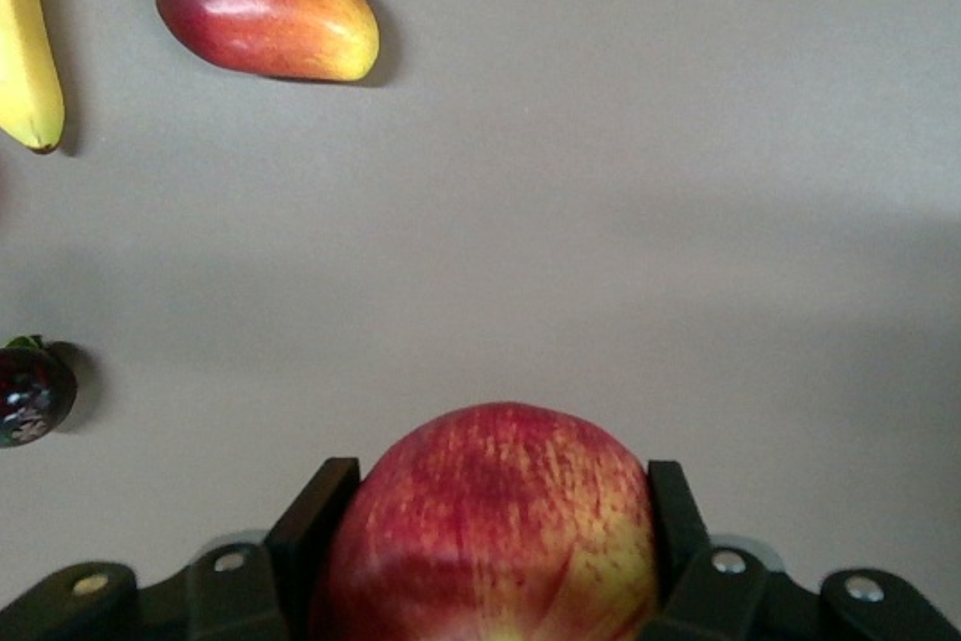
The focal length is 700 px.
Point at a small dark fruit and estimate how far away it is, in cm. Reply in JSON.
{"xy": [18, 385], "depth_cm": 40.5}
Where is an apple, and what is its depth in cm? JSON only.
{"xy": [493, 548], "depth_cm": 11.2}
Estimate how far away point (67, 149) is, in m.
0.422
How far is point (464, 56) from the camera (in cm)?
41.2
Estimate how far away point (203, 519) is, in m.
0.460
